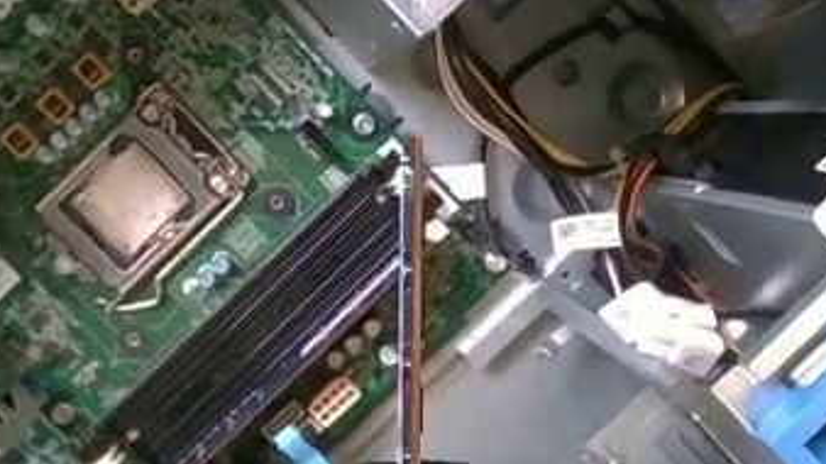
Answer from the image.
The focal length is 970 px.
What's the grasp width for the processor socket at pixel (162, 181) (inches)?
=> 2.6 inches
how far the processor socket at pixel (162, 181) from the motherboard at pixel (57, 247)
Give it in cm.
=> 4.6 centimeters
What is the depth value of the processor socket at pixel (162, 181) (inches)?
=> 13.9 inches
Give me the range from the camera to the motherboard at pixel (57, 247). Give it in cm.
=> 35.7 centimeters
